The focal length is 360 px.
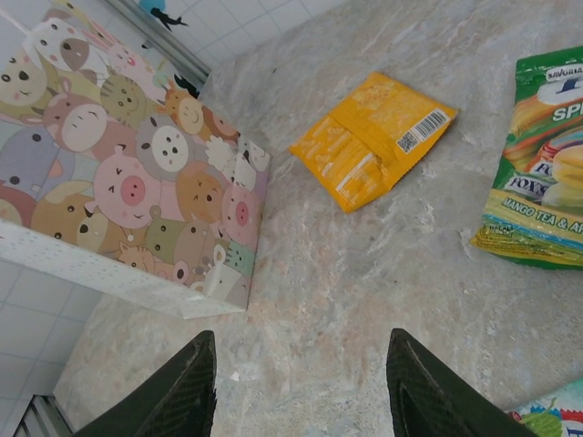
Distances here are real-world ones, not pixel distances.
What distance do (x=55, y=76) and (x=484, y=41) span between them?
37.4 cm

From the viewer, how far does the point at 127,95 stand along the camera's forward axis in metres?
0.323

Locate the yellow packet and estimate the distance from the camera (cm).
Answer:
[373, 137], 33.4 cm

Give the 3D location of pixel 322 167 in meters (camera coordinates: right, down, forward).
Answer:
(0.027, -0.052, 0.357)

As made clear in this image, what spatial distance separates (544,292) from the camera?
215 mm

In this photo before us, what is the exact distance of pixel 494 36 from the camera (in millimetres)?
326

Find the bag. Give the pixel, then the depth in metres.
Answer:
(138, 190), 0.310 metres

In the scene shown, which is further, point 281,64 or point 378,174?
point 281,64

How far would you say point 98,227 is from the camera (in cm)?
27.8

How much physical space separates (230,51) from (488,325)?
28.82 inches

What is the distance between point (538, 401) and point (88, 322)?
66.8 centimetres

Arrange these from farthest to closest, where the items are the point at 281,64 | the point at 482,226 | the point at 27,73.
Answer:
1. the point at 281,64
2. the point at 27,73
3. the point at 482,226

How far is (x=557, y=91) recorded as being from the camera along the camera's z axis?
244 millimetres

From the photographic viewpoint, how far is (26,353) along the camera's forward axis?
0.623m

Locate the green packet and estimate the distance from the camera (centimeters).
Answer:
(541, 190), 21.4 centimeters

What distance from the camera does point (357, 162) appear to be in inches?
13.11

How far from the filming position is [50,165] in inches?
10.19

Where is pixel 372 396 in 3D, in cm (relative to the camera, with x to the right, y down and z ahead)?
(5.6, 12.8, 25.5)

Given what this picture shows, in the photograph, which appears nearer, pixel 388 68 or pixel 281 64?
pixel 388 68

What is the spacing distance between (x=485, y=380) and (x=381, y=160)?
192 mm
